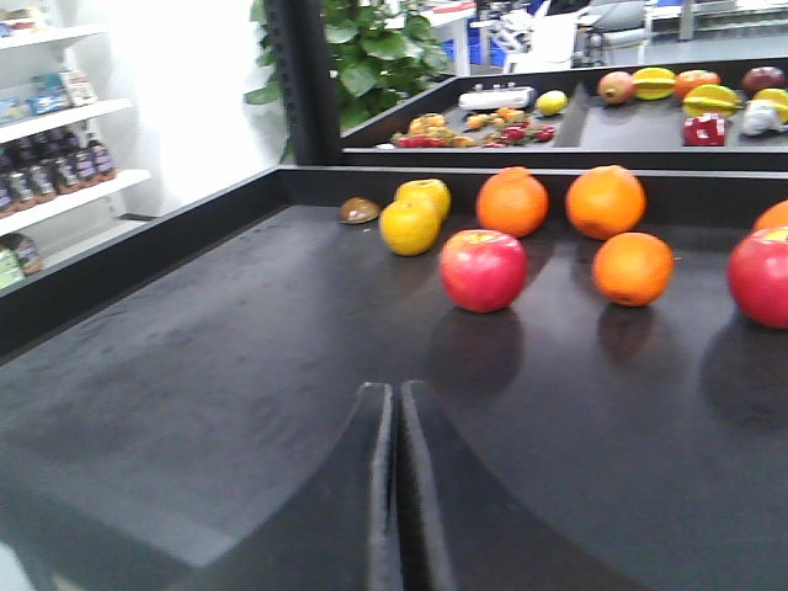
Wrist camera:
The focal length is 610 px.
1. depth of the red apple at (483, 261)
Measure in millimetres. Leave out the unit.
625
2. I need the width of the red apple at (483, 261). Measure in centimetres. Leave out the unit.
9.1
